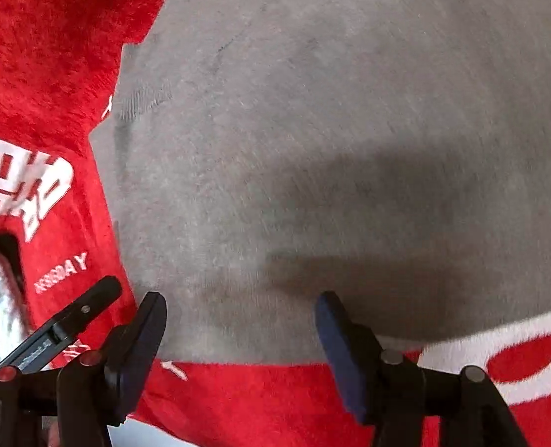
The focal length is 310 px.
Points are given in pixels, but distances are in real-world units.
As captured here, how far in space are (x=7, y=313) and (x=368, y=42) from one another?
3.025ft

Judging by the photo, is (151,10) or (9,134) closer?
(151,10)

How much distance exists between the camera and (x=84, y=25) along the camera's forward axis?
197mm

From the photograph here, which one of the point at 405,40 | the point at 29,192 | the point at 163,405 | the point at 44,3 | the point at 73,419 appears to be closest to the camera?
the point at 73,419

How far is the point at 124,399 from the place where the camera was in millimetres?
67

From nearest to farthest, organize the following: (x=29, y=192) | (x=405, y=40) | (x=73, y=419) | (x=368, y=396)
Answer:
(x=73, y=419) < (x=368, y=396) < (x=405, y=40) < (x=29, y=192)

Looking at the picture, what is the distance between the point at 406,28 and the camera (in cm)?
10.6

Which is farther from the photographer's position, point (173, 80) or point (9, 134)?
point (9, 134)

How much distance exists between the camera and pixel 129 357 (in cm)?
7.7

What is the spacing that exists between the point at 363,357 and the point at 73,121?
407mm

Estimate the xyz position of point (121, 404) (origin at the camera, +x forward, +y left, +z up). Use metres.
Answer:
(0.064, 0.040, -0.050)

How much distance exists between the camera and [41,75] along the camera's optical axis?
0.228 metres

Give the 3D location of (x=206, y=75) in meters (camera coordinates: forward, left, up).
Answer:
(0.174, 0.042, 0.094)

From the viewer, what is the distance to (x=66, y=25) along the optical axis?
18.6cm

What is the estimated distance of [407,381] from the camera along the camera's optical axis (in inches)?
2.76

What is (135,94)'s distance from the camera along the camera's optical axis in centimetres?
21.4

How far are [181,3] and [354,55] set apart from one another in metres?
0.156

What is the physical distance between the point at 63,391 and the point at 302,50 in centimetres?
16.8

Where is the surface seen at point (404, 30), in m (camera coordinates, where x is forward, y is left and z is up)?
(0.106, -0.060, 0.083)

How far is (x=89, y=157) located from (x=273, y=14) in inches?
13.00

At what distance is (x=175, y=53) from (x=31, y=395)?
22.3cm

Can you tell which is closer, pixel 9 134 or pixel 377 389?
pixel 377 389

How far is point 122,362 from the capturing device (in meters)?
0.072
